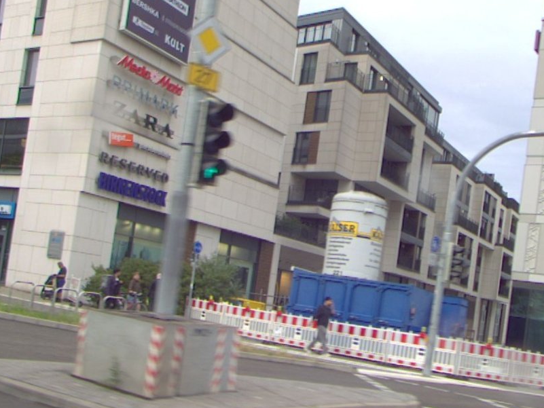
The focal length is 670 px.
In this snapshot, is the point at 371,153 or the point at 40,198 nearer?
the point at 40,198

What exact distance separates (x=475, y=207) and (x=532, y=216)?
44728 millimetres

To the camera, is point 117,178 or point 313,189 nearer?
point 117,178

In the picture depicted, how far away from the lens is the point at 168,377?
268 inches

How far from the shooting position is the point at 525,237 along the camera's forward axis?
33377 mm

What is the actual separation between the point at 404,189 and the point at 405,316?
113 feet

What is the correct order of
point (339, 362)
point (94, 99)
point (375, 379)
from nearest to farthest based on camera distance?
point (375, 379), point (339, 362), point (94, 99)

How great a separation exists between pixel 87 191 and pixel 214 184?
913 inches

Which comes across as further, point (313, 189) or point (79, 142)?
point (313, 189)

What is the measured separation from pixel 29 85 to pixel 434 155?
41.0 meters

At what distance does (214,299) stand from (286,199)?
26.8 m

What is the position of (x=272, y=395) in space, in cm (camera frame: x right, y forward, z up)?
(0, 812, -228)

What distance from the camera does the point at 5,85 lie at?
3393 centimetres

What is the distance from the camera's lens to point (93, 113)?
2999cm

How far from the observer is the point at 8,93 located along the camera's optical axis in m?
33.6

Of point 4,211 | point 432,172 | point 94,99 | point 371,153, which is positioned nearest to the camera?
point 94,99

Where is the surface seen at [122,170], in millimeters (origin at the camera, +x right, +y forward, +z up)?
(-6750, 31168, 1408)

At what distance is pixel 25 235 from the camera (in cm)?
3113

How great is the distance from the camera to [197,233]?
3608 cm

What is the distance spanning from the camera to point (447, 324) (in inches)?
805

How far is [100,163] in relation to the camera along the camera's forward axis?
98.7 feet

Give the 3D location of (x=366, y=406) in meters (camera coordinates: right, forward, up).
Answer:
(1.21, 8.32, -2.50)

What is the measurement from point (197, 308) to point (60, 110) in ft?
40.2
